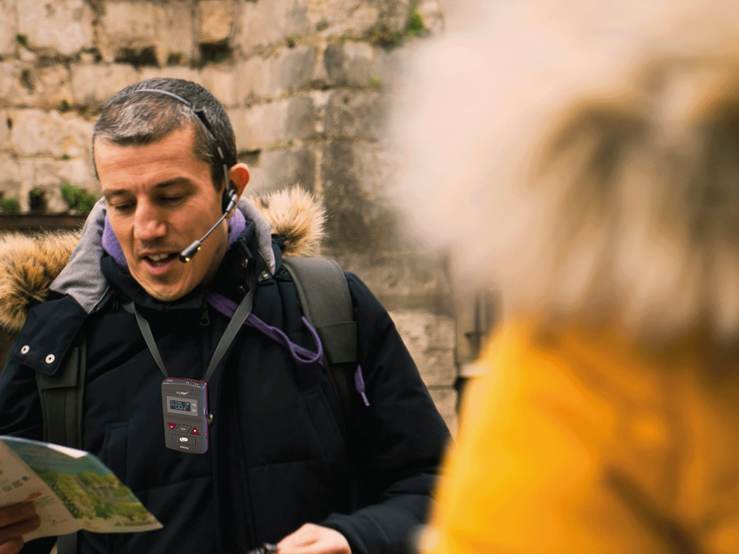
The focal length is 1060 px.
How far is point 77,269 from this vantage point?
2.12 meters

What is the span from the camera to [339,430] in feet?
6.79

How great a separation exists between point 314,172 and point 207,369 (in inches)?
232

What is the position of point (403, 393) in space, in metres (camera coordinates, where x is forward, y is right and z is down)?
(2.12, 0.07, 0.23)

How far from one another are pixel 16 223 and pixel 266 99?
2.16 m

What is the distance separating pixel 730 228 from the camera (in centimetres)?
70

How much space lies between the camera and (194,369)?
2.03 metres

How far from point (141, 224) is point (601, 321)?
1.46m

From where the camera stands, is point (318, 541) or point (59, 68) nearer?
point (318, 541)

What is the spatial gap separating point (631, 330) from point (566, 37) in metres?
0.22

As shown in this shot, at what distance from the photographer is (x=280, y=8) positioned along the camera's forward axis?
27.1 ft

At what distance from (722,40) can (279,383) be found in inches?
56.1

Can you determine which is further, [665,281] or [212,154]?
[212,154]

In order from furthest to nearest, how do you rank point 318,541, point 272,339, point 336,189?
point 336,189, point 272,339, point 318,541

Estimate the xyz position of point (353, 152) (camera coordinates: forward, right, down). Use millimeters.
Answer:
(7876, -123, -910)

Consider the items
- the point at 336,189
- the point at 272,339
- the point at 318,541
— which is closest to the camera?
the point at 318,541

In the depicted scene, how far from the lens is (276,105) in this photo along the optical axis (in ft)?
26.9

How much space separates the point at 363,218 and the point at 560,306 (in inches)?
282

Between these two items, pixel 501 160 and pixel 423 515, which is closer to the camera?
pixel 501 160

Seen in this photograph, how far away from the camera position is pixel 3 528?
185cm

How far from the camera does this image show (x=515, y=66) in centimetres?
79

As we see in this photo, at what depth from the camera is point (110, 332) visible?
6.75 feet

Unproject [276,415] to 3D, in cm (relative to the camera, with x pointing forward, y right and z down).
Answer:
(200, -18, 26)
